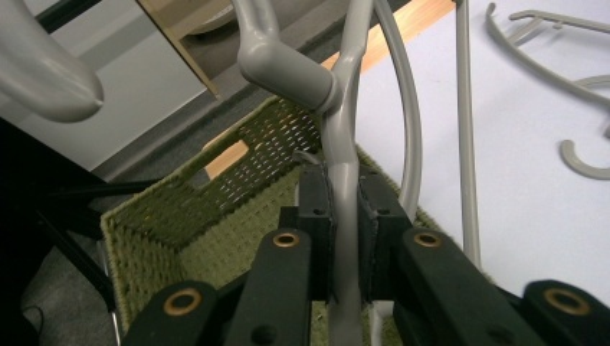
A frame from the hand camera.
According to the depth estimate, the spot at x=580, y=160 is 0.326 m from the camera.
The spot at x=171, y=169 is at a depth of 1.411 m.
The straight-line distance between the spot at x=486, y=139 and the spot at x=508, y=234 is 0.118 m.
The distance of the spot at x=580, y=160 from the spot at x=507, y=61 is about 0.165 m.
